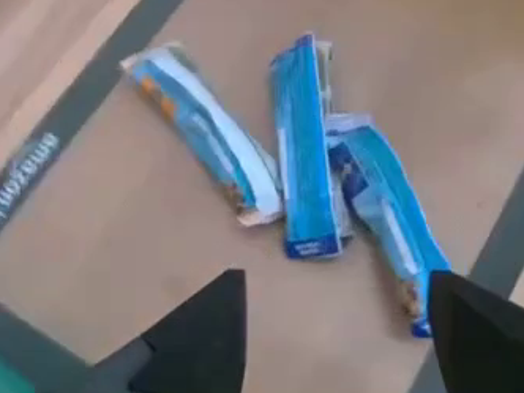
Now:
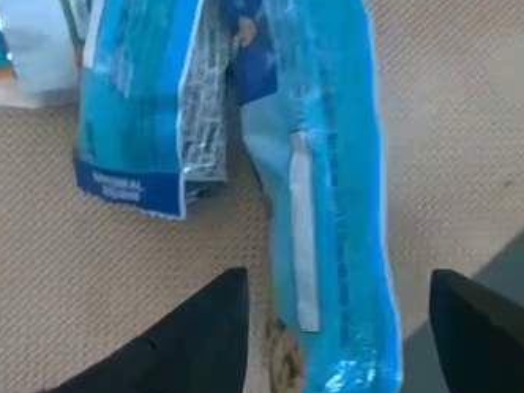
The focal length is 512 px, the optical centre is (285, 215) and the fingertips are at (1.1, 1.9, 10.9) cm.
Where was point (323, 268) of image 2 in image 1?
[412, 247]
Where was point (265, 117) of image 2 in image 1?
[365, 199]
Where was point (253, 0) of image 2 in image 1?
[347, 156]
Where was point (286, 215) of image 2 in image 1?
[388, 232]
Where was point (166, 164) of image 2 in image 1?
[329, 229]
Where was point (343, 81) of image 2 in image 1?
[392, 176]
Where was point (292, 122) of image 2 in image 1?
[378, 195]
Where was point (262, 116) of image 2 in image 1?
[364, 199]
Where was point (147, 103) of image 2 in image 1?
[317, 204]
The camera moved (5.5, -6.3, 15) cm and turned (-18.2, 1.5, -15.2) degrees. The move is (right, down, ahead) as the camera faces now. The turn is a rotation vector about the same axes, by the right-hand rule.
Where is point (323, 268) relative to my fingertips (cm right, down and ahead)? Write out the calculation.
Match in image 1: (412, 247)
Lens distortion: small
Corrected for the turn = (412, 247) rotated by (18.2, -1.5, 15.2) degrees = (409, 115)
Disparity in y = 115 - 268 = -153 px
Pixels from centre = 115 - 215 = -100 px
Depth = (focal length * move down - pixels from centre * move ahead) / disparity = (512 * (-6.3) - (-100) * 15) / (-153) = (-3225.6 - (-1500)) / (-153) = -1725.6 / (-153) = 11.3 cm
Right of the camera = (x - centre x) * depth / focal length = (323 - 285) * 11.3 / 512 = 0.8 cm
Down from the camera = (y - centre y) * depth / focal length = (268 - 215) * 11.3 / 512 = 1.2 cm
Offset = (right, down, depth) - fingertips = (0.8, 1.2, 11.3) - (1.1, 1.9, 10.9) = (-0.3, -0.7, 0.4) cm
Between the fingers? maybe
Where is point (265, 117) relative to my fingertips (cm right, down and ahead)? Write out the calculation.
Match in image 1: (365, 199)
Lens distortion: small
Corrected for the turn = (365, 199) rotated by (18.2, -1.5, 15.2) degrees = (379, 53)
Disparity in x = 379 - 265 = 114 px
Pixels from centre = 379 - 285 = 94 px
Depth = (focal length * move right - pixels from centre * move ahead) / disparity = (512 * 5.5 - 94 * 15) / 114 = (2816 - 1410) / 114 = 1406 / 114 = 12.3 cm
Right of the camera = (x - centre x) * depth / focal length = (265 - 285) * 12.3 / 512 = -0.5 cm
Down from the camera = (y - centre y) * depth / focal length = (117 - 215) * 12.3 / 512 = -2.4 cm
Offset = (right, down, depth) - fingertips = (-0.5, -2.4, 12.3) - (1.1, 1.9, 10.9) = (-1.6, -4.3, 1.4) cm
Between the fingers? no
